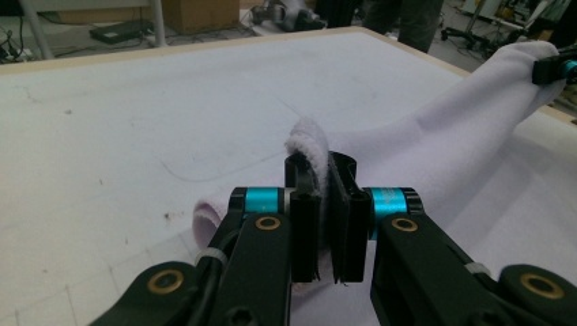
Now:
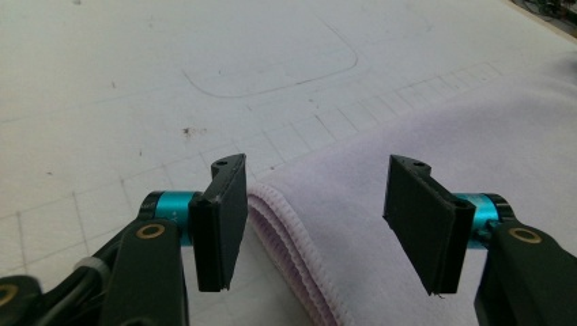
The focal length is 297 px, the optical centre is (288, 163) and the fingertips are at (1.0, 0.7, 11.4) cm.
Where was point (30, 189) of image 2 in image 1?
[27, 288]
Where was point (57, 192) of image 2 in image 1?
[52, 287]
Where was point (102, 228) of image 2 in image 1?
[93, 316]
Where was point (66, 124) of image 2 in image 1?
[59, 223]
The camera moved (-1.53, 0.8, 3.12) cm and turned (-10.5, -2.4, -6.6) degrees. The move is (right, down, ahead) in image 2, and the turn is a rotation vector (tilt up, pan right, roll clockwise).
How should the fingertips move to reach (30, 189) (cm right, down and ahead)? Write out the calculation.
Match in image 1: (27, 288)
Lens distortion: small
With the camera's turn undone = (27, 288) rotated by (10.5, 2.4, 6.6) degrees = (51, 198)
Disparity in x = 51 − 30 = 21 px
Pixels from centre = 51 − 288 = -237 px
Depth = (focal length × move right − pixels from centre × move ahead) / disparity = (297 × (-1.53) − (-237) × 3.12) / 21 = (-454.41 − (-739.44)) / 21 = 285.03 / 21 = 13.6 cm
Right of the camera ≈ -12.0 cm
Down from the camera ≈ 1.2 cm
From the fingertips = (right, down, depth) − fingertips = (-12.0, 1.2, 13.6) − (1.0, 0.7, 11.4) = (-13.0, 0.5, 2.2) cm
Between the fingers? no
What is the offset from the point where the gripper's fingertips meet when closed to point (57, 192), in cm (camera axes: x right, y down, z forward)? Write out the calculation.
Match in image 1: (52, 287)
Lens distortion: small
With the camera's turn undone = (52, 287) rotated by (10.5, 2.4, 6.6) degrees = (74, 200)
Disparity in x = 74 − 57 = 17 px
Pixels from centre = 74 − 288 = -214 px
Depth = (focal length × move right − pixels from centre × move ahead) / disparity = (297 × (-1.53) − (-214) × 3.12) / 17 = (-454.41 − (-667.68)) / 17 = 213.27 / 17 = 12.5 cm
Right of the camera = (x − centre x) × depth / focal length = (57 − 288) × 12.5 / 297 = -9.7 cm
Down from the camera = (y − centre y) × depth / focal length = (192 − 163) × 12.5 / 297 = 1.2 cm
From the fingertips = (right, down, depth) − fingertips = (-9.7, 1.2, 12.5) − (1.0, 0.7, 11.4) = (-10.7, 0.5, 1.1) cm
Between the fingers? no
